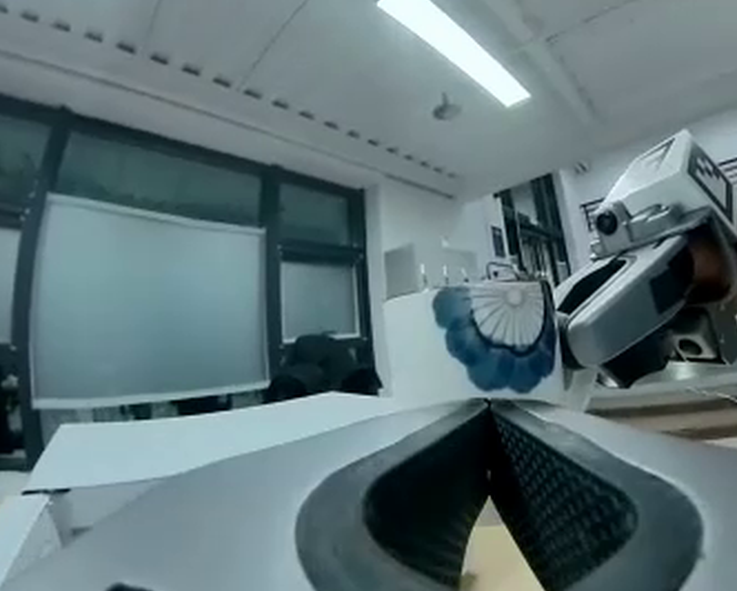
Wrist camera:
Prompt: How far off is point [607, 292] from point [360, 267]?
[1] 1.9 meters
[2] 3.3 meters
[3] 5.9 meters
Response: [2]

Prompt: How far off is point [491, 118] from point [720, 225]?
[1] 3.2 meters
[2] 5.6 meters
Response: [1]

Prompt: How far off is point [283, 381] from point [303, 274]?
[1] 1.1 meters
[2] 0.6 meters
[3] 2.0 meters
[4] 3.9 meters
Response: [3]

